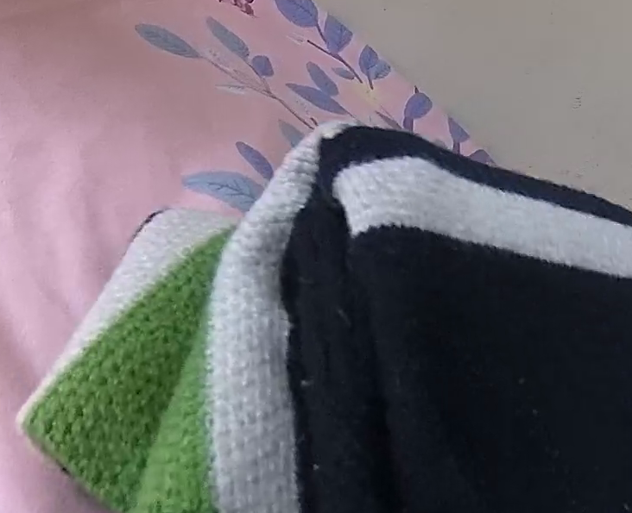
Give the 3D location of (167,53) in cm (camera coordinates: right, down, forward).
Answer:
(-8.2, -10.8, 32.4)

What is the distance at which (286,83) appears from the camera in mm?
396

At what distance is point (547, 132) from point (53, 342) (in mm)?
441

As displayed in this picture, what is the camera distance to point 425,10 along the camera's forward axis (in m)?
0.481

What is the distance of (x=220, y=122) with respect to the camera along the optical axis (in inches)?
11.75

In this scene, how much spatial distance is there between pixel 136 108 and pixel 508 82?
1.074ft

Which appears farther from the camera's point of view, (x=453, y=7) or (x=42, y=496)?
(x=453, y=7)

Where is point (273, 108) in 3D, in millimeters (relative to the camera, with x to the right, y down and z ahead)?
(-25, -81, 349)

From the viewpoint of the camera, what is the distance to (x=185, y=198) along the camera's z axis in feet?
0.779

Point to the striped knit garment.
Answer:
(486, 397)

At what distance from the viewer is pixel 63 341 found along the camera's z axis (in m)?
0.160

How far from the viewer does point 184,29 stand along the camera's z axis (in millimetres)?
360

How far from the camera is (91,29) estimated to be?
28.9cm

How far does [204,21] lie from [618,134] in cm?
33.1

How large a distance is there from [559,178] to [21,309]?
45.5cm

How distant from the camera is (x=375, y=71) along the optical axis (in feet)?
1.625
